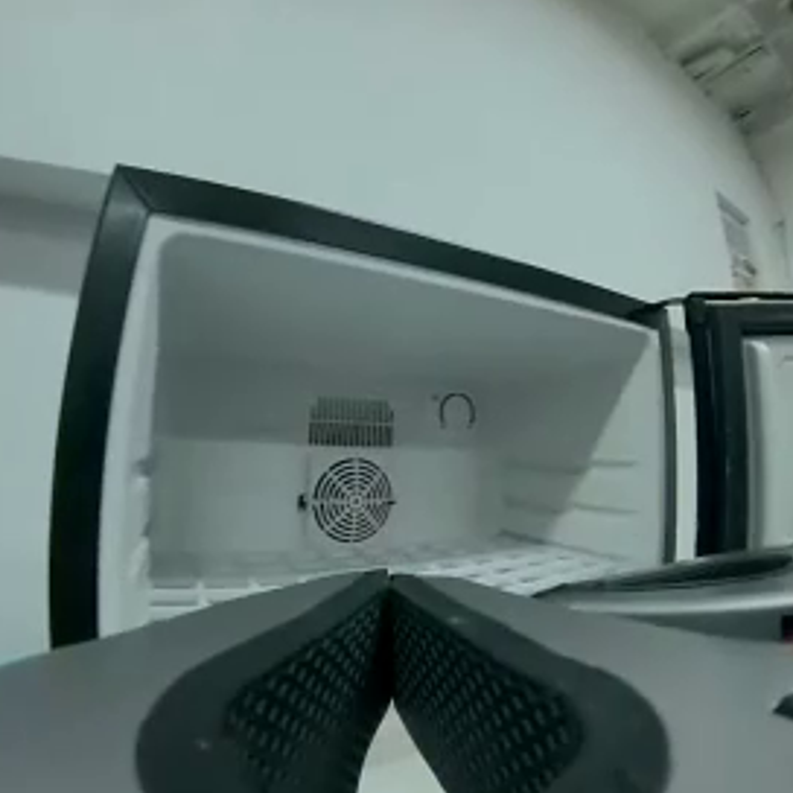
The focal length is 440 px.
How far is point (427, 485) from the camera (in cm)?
44.3
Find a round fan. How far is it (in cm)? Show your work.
Pixel: (348, 502)
Edge pixels: (322, 532), (384, 470)
Apparent size = √((384 - 322)² + (532 - 470)²) = 88 px
True size ≈ 8.2 cm
Distance = focal length × true size / apparent size = 440 × 8.2 / 88 = 41.0 cm
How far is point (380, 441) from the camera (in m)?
0.430
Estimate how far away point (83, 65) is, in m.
0.609
